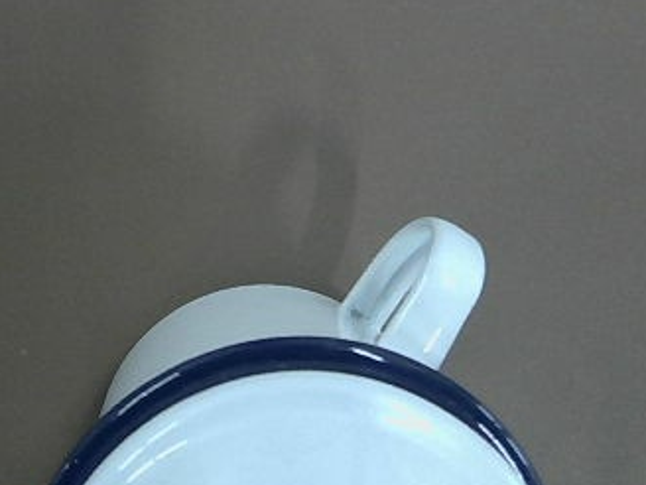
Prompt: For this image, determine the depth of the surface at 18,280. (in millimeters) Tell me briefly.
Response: The depth of the surface at 18,280 is 274mm.

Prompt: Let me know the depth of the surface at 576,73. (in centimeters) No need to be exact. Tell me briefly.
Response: Looking through the camera, the surface at 576,73 is about 29cm away.

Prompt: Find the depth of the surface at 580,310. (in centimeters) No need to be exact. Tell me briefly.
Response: From the viewpoint of this photo, the surface at 580,310 is 29cm away.

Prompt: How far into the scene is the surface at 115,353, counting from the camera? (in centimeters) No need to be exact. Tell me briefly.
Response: The z-distance from the camera to the surface at 115,353 is 28cm.

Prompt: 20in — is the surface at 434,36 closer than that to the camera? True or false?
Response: true

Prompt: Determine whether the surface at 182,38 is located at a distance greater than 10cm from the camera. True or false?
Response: true

